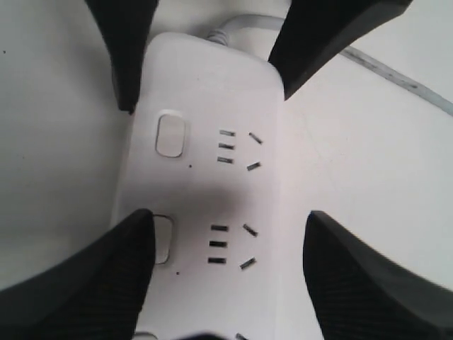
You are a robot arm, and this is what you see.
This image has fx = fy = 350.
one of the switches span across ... 0.011 meters
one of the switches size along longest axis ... 0.017 meters
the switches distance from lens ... 0.142 meters
